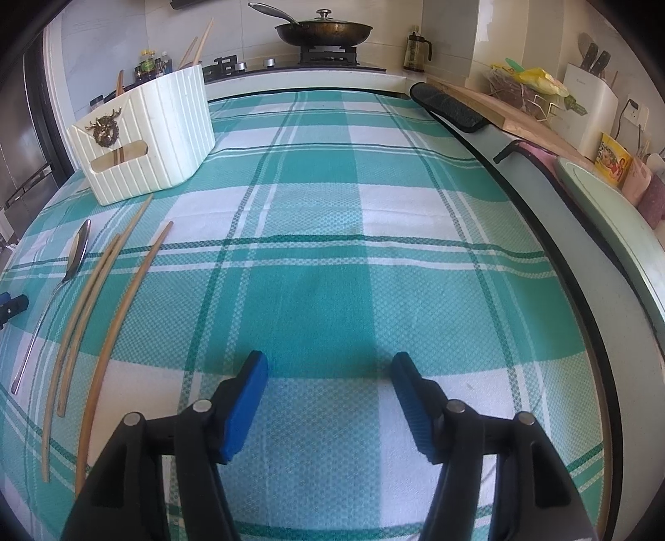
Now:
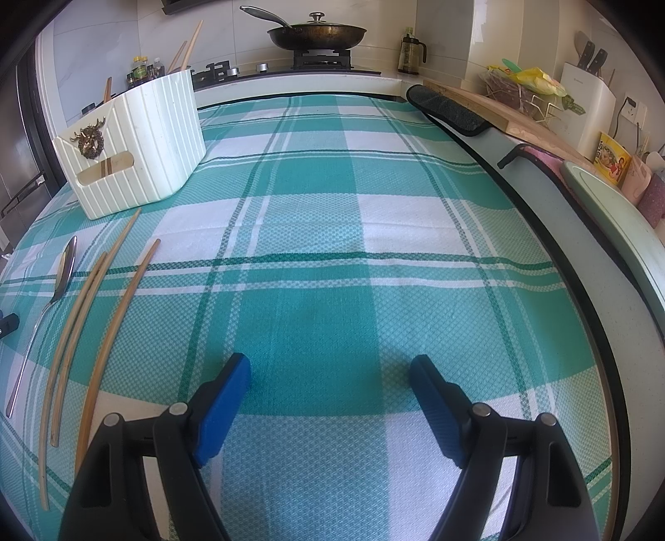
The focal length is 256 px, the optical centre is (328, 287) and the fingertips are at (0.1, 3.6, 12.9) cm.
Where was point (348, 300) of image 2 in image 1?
[346, 276]
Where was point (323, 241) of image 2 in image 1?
[326, 225]
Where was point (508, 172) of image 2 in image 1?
[503, 167]
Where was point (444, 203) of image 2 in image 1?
[440, 194]
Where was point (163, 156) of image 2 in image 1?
[176, 146]
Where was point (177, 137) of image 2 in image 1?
[189, 128]
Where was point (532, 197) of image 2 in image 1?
[526, 190]
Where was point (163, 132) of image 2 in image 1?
[177, 123]
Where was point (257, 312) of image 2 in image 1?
[263, 286]
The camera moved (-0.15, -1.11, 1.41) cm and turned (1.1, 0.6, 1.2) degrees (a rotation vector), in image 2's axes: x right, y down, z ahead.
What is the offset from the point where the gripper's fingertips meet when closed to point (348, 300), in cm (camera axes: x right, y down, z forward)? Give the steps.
Match in image 1: (346, 276)
Lens distortion: small
Corrected for the turn = (346, 276) rotated by (-1.1, -0.6, -1.2) degrees = (343, 281)
Disparity in y = 281 - 300 = -19 px
Pixels from centre = 281 - 287 = -6 px
Depth = (focal length * move down - pixels from centre * move ahead) / disparity = (256 * (-1.11) - (-6) * 1.41) / (-19) = (-284.16 - (-8.46)) / (-19) = -275.7 / (-19) = 14.5 cm
Right of the camera = (x - centre x) * depth / focal length = (348 - 328) * 14.5 / 256 = 1.1 cm
Down from the camera = (y - centre y) * depth / focal length = (300 - 287) * 14.5 / 256 = 0.7 cm
Offset = (right, down, depth) - fingertips = (1.1, 0.7, 14.5) - (0.1, 3.6, 12.9) = (1.0, -2.9, 1.6) cm
Would the fingertips close on that exact spot? no
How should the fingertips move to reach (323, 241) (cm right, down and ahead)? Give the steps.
Match in image 1: (326, 225)
Lens distortion: too large to triangulate
Estimated depth ≈ 17.0 cm
Right of the camera = (x - centre x) * depth / focal length = (323 - 328) * 17.0 / 256 = -0.3 cm
Down from the camera = (y - centre y) * depth / focal length = (241 - 287) * 17.0 / 256 = -3.1 cm
Offset = (right, down, depth) - fingertips = (-0.3, -3.1, 17.0) - (0.1, 3.6, 12.9) = (-0.4, -6.7, 4.1) cm
Would the fingertips close on that exact spot? no
